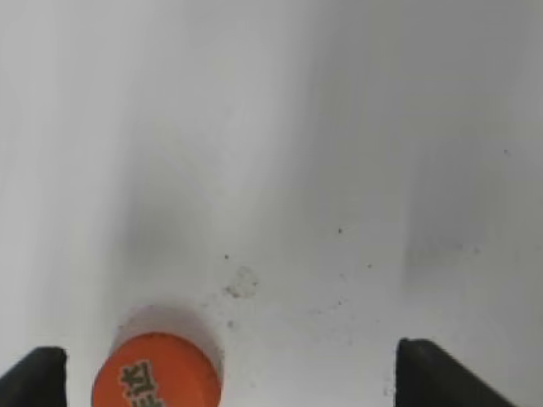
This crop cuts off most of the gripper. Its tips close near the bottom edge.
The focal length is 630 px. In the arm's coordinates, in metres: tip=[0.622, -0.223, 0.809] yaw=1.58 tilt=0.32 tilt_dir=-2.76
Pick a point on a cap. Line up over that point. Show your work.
Cap: at (155, 398)
Going straight down, the gripper lands at: (245, 347)
Error right in the picture ≈ -0.021 m
Error up in the picture ≈ -0.012 m
Picture right, in the arm's axes = (cos(yaw), sin(yaw)) = (cos(1.58), sin(1.58)) = (-0.009, 1.000)
Picture up, in the arm's axes = (-sin(yaw), cos(yaw)) = (-1.000, -0.009)
Move = error right * picture right + error up * picture up = -0.021 * (-0.009, 1.000) + (-0.012) * (-1.000, -0.009) = (0.012, -0.021) m
Goal = tip + move = (0.622, -0.223) + (0.012, -0.021) = (0.634, -0.244) m
Distance to move = sqrt(0.012^2 + (-0.021)^2) = 0.024 m
Lined up already (within 0.02 m)? 0.024 >= 0.02, so no
